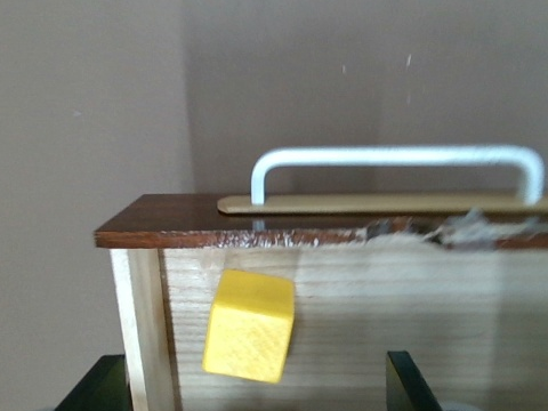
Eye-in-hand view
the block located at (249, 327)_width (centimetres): 4.9
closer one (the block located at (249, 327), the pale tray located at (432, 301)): block
